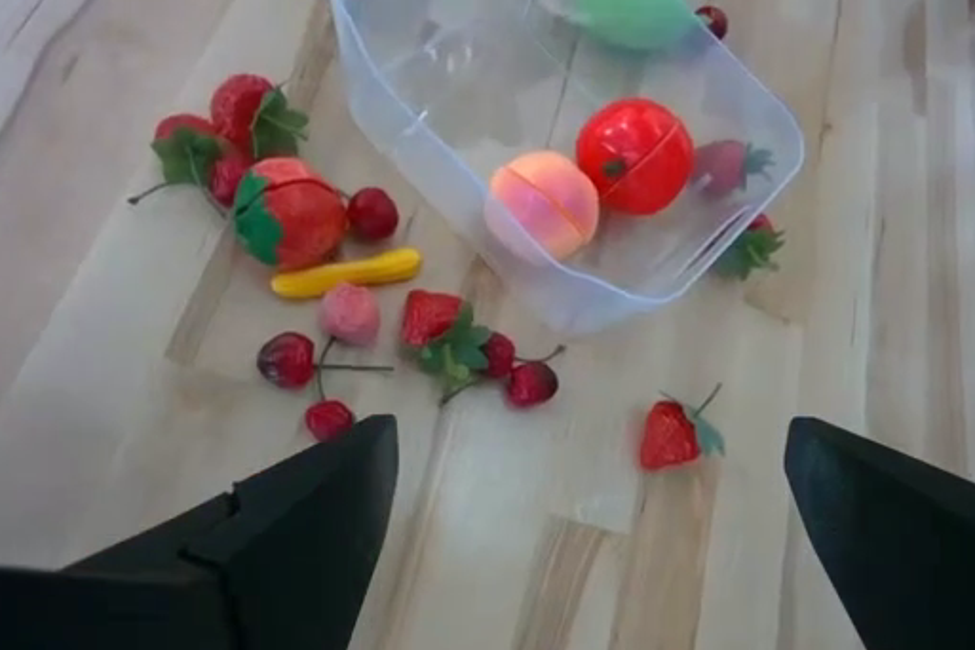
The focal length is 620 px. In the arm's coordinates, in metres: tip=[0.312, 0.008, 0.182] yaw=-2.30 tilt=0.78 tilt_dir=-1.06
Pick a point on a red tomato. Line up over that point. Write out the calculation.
Red tomato: pixel (633, 141)
Spot straight below the gripper: (439, 524)
Error right in the picture ~ 0.074 m
Error up in the picture ~ 0.174 m
Picture right, in the arm's axes = (cos(yaw), sin(yaw)) = (cos(-2.30), sin(-2.30)) = (-0.666, -0.746)
Picture up, in the arm's axes = (-sin(yaw), cos(yaw)) = (0.746, -0.666)
Move = error right * picture right + error up * picture up = 0.074 * (-0.666, -0.746) + 0.174 * (0.746, -0.666) = (0.081, -0.171) m
New position = tip + move = (0.312, 0.008) + (0.081, -0.171) = (0.393, -0.163) m
Length of the move = sqrt(0.081**2 + (-0.171)**2) = 0.189 m
Already lined up (within 0.02 m)? 0.189 >= 0.02, so no
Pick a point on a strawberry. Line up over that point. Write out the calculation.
Strawberry: pixel (679, 439)
Spot straight below the gripper: (439, 524)
Error right in the picture ~ 0.104 m
Error up in the picture ~ 0.038 m
Picture right, in the arm's axes = (cos(yaw), sin(yaw)) = (cos(-2.30), sin(-2.30)) = (-0.666, -0.746)
Picture up, in the arm's axes = (-sin(yaw), cos(yaw)) = (0.746, -0.666)
Move = error right * picture right + error up * picture up = 0.104 * (-0.666, -0.746) + 0.038 * (0.746, -0.666) = (-0.041, -0.103) m
New position = tip + move = (0.312, 0.008) + (-0.041, -0.103) = (0.271, -0.095) m
Length of the move = sqrt((-0.041)**2 + (-0.103)**2) = 0.111 m
Already lined up (within 0.02 m)? 0.111 >= 0.02, so no
